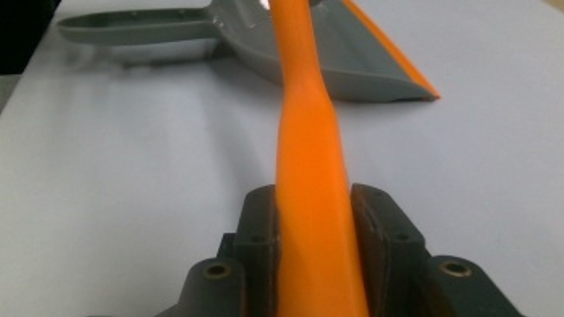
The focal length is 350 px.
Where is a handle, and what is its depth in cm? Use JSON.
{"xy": [155, 26], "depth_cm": 24.1}
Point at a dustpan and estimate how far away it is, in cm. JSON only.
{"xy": [372, 75], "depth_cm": 22.6}
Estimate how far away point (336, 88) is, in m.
0.235
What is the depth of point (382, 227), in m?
0.079
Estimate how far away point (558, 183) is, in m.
0.196
